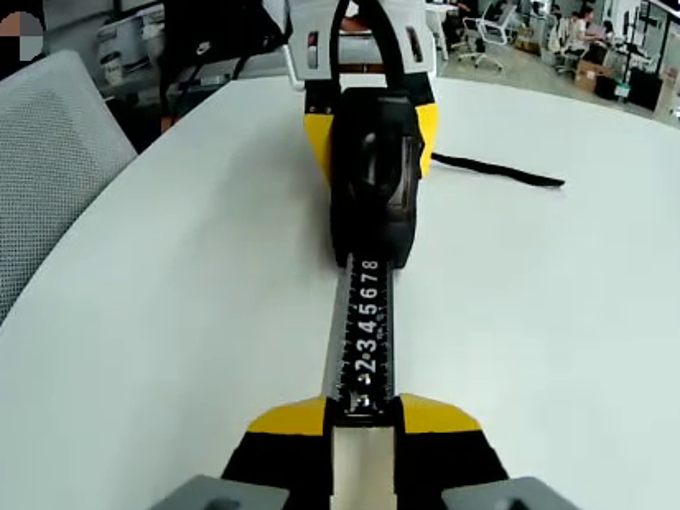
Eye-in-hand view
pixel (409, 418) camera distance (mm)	90
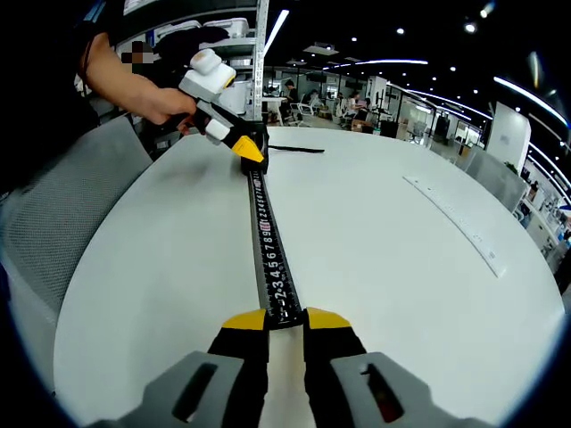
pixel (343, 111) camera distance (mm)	4667
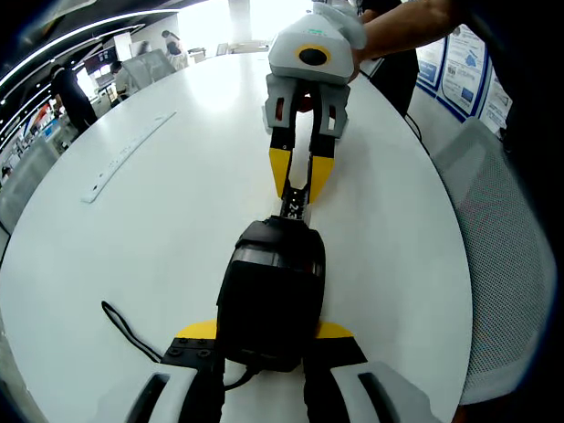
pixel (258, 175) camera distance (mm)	233
